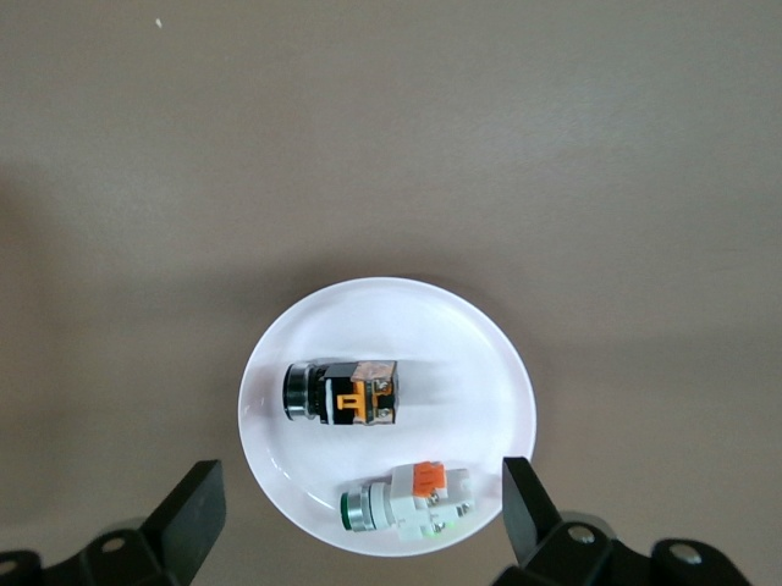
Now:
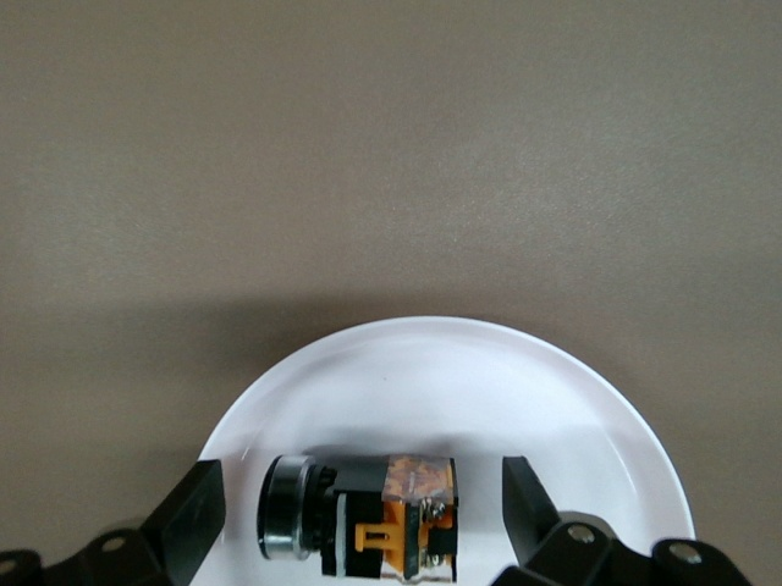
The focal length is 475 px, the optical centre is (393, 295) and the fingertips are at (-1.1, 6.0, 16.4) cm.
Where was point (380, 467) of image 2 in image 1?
[351, 365]
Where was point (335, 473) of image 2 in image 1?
[325, 370]
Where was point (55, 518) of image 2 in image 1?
[159, 411]
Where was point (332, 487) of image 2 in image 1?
[323, 376]
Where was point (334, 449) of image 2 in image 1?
[326, 359]
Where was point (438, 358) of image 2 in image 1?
[385, 302]
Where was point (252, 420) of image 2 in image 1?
[274, 345]
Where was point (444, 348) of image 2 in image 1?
[388, 296]
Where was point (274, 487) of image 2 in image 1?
[290, 381]
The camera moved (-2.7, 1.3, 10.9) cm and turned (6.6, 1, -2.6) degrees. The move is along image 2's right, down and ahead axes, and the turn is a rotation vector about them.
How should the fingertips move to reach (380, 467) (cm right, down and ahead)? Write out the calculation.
Match in image 1: (351, 365)
Lens distortion: small
With the camera's turn undone = (351, 365) rotated by (-6.6, -1, 2.6) degrees = (337, 420)
Shift in y = 420 - 467 = -47 px
Pixels from centre = 420 - 295 = 125 px
Depth = (focal length × move down - pixels from centre × move ahead) / shift = (475 × 1.3 - 125 × 10.9) / (-47) = (617.5 - 1362.5) / (-47) = -745 / (-47) = 15.9 cm
Right of the camera = (x - centre x) × depth / focal length = (380 - 393) × 15.9 / 475 = -0.4 cm
Down from the camera = (y - centre y) × depth / focal length = (467 - 295) × 15.9 / 475 = 5.8 cm
Offset = (right, down, depth) - fingertips = (-0.4, 5.8, 15.9) - (-1.1, 6.0, 16.4) = (0.7, -0.2, -0.5) cm
Between the fingers? yes
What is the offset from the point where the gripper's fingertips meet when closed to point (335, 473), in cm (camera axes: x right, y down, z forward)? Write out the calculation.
Match in image 1: (325, 370)
Lens distortion: small
With the camera's turn undone = (325, 370) rotated by (-6.6, -1, 2.6) degrees = (310, 424)
Shift in y = 424 - 473 = -49 px
Pixels from centre = 424 - 295 = 129 px
Depth = (focal length × move down - pixels from centre × move ahead) / shift = (475 × 1.3 - 129 × 10.9) / (-49) = (617.5 - 1406.1) / (-49) = -788.6 / (-49) = 16.1 cm
Right of the camera = (x - centre x) × depth / focal length = (335 - 393) × 16.1 / 475 = -2.0 cm
Down from the camera = (y - centre y) × depth / focal length = (473 - 295) × 16.1 / 475 = 6.0 cm
Offset = (right, down, depth) - fingertips = (-2.0, 6.0, 16.1) - (-1.1, 6.0, 16.4) = (-0.9, 0.0, -0.3) cm
Between the fingers? yes
